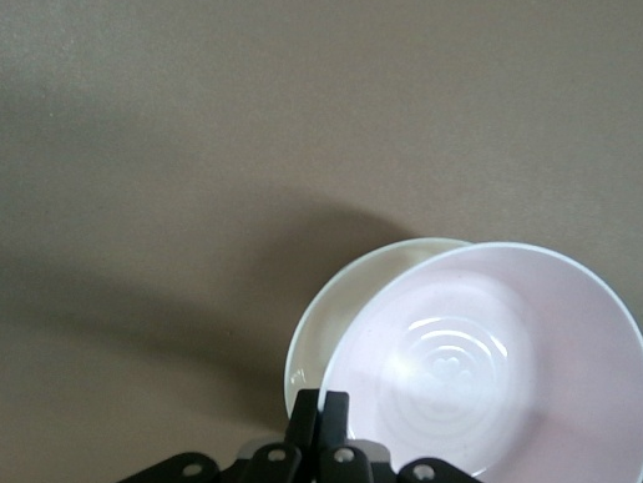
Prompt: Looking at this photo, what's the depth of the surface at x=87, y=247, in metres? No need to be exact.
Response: 0.22m

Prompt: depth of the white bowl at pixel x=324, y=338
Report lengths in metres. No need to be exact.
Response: 0.22m

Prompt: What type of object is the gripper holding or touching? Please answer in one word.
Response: Bowl

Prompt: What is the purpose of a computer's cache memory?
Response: Cache memory stores frequently used data so that the processor can access it more quickly.

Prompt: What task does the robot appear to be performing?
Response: Stacking or unstacking bowls

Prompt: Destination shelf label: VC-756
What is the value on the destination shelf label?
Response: VC-756

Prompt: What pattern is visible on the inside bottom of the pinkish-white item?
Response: Concentric rings

